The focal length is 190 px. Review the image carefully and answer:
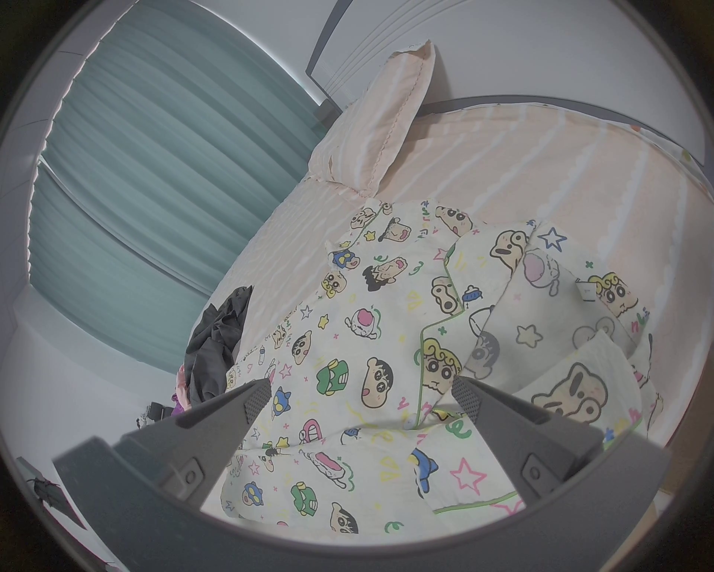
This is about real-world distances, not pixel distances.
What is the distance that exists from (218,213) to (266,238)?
2.556 feet

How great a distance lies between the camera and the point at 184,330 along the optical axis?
1516 millimetres

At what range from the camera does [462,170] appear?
25.9cm

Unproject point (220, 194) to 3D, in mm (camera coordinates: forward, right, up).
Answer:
(1135, -988, 668)

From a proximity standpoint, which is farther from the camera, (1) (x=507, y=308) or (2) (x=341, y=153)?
(2) (x=341, y=153)

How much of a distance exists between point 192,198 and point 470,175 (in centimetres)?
165.9

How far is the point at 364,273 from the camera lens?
26.8cm

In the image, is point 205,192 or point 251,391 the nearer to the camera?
point 251,391

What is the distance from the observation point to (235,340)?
0.474 meters

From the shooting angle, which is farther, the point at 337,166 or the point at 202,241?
the point at 202,241

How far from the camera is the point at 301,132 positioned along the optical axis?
115.7 centimetres

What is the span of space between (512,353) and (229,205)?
1656 mm

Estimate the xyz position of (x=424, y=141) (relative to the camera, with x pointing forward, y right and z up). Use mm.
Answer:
(370, 159, 336)

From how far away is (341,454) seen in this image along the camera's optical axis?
0.153 m

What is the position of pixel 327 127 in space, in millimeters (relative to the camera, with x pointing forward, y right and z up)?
(1096, -206, 1101)

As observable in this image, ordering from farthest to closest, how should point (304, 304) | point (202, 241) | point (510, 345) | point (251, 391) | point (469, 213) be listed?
point (202, 241) > point (304, 304) > point (469, 213) > point (510, 345) > point (251, 391)

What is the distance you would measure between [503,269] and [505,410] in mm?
143

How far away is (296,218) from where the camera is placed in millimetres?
653

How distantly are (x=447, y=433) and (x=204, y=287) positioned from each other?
76.18 inches

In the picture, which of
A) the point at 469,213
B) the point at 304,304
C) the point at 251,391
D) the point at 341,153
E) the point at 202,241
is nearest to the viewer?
the point at 251,391

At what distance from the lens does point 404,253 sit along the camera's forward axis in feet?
0.791

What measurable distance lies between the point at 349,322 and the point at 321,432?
13.9cm

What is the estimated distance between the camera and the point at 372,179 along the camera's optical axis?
1.272 feet
